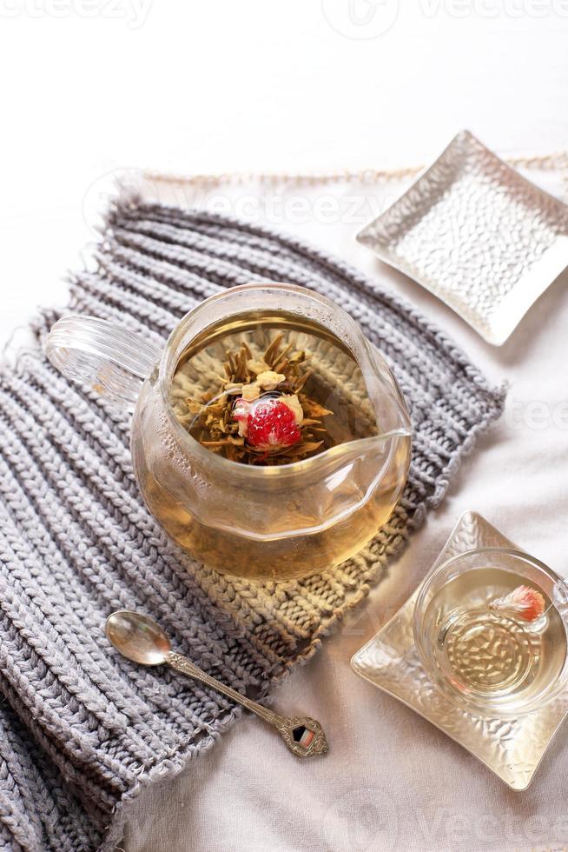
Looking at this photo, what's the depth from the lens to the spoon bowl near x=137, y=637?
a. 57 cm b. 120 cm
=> a
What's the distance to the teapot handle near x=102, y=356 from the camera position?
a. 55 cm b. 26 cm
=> a
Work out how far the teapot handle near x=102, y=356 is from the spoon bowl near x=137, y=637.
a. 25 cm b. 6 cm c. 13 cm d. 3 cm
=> c
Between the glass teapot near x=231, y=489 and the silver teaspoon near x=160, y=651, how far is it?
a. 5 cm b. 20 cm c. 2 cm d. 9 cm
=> d
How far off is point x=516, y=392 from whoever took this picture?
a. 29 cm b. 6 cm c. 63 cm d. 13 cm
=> c
